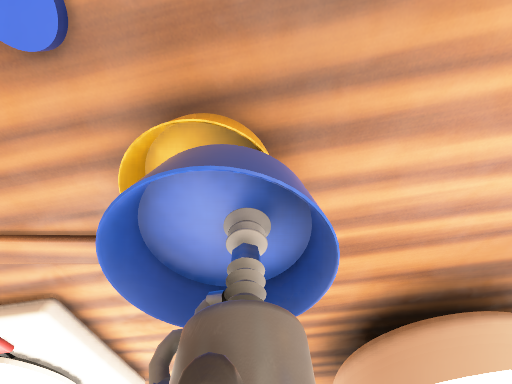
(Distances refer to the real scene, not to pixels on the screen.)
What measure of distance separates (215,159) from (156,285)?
0.289 ft

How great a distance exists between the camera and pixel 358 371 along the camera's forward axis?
24.7 centimetres

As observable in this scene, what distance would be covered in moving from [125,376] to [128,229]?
34.7cm

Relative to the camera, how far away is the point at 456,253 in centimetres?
23.1

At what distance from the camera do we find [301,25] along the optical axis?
0.131 m

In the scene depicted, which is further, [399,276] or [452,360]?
[399,276]

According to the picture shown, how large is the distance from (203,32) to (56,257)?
0.753ft

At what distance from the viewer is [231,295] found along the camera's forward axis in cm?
8.6

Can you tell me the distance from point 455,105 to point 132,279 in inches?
8.73

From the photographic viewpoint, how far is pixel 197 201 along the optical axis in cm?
11.4

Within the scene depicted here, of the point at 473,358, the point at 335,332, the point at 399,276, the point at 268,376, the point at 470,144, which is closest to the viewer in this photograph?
the point at 268,376

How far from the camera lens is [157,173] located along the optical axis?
0.078 m

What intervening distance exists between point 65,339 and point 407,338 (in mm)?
362

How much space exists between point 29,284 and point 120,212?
0.825 feet

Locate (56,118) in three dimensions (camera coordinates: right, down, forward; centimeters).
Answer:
(-13.3, -4.9, 15.7)

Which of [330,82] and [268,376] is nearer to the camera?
[268,376]

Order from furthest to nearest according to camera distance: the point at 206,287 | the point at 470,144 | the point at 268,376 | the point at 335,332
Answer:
1. the point at 335,332
2. the point at 470,144
3. the point at 206,287
4. the point at 268,376

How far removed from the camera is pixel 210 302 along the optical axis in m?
0.087

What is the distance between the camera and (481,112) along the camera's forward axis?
0.158 meters

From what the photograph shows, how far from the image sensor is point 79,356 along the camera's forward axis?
0.916ft

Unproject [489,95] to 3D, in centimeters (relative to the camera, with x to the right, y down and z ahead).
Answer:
(15.1, -6.2, 15.2)

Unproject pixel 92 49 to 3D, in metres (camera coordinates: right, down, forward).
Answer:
(-0.095, -0.082, 0.136)

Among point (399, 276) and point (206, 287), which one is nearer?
point (206, 287)
